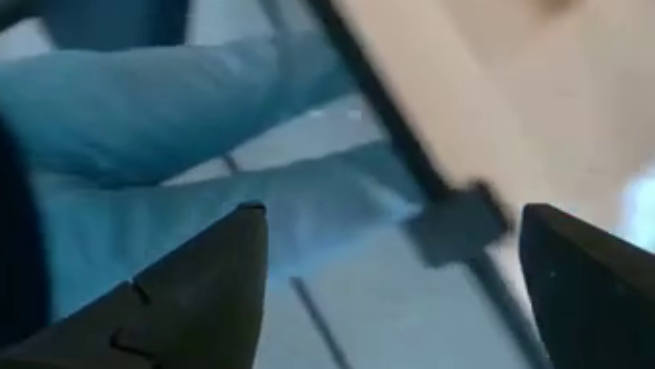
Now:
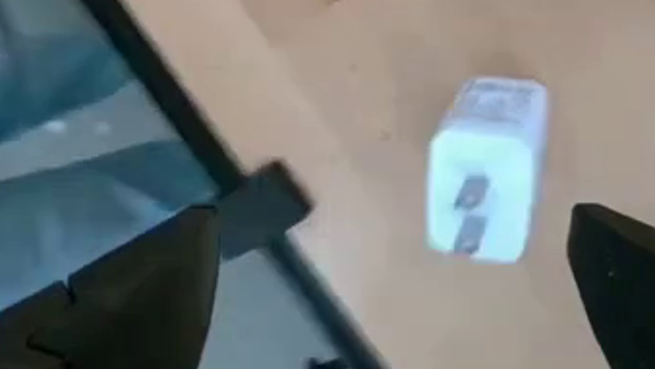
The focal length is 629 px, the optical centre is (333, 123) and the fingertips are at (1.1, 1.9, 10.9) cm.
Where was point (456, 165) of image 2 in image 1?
out of view
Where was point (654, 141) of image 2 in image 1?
out of view
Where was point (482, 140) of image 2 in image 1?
out of view
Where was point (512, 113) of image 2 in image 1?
out of view
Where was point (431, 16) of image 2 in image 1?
out of view
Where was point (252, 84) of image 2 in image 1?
[460, 100]
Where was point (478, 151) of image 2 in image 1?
out of view
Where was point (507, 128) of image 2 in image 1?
out of view
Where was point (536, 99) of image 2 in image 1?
out of view
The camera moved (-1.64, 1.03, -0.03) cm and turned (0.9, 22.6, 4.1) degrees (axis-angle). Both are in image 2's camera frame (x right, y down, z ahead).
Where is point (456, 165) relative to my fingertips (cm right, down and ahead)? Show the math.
Match in image 1: out of view, so can't triangulate
Estimated depth ≈ 16.5 cm
Right of the camera = (x - centre x) × depth / focal length = (456 - 333) × 16.5 / 629 = 3.2 cm
Down from the camera = (y - centre y) × depth / focal length = (165 - 123) × 16.5 / 629 = 1.1 cm
From the fingertips = (right, down, depth) - fingertips = (3.2, 1.1, 16.5) - (1.1, 1.9, 10.9) = (2.1, -0.8, 5.6) cm
If I closed now, would that point be between the fingertips? no
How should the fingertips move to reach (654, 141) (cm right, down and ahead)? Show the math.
Match in image 1: out of view, so can't triangulate
Estimated depth ≈ 18.8 cm
Right of the camera = (x - centre x) × depth / focal length = (654 - 333) × 18.8 / 629 = 9.6 cm
Down from the camera = (y - centre y) × depth / focal length = (141 - 123) × 18.8 / 629 = 0.5 cm
From the fingertips = (right, down, depth) - fingertips = (9.6, 0.5, 18.8) - (1.1, 1.9, 10.9) = (8.5, -1.4, 7.9) cm
If I closed now, would that point be between the fingertips? no
